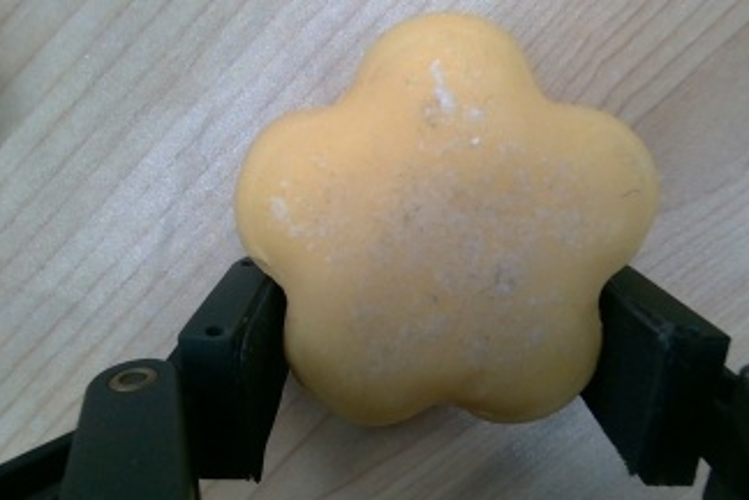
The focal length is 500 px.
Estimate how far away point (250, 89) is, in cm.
9.8
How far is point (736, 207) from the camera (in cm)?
10.1
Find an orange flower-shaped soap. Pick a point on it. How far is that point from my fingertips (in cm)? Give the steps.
Where the fingertips would meet: pixel (417, 311), depth ≈ 11.4 cm
Orange flower-shaped soap: pixel (447, 197), depth ≈ 6.9 cm
Forward = object depth − fingertip depth = 6.9 − 11.4 = -4.5 cm
Right of the fingertips ≈ 0.0 cm
Down from the fingertips ≈ -1.8 cm
Total distance = √(forward² + right² + down²) = √((-4.5)² + 0.0² + (-1.8)²) = 4.8 cm
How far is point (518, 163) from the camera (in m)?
0.07
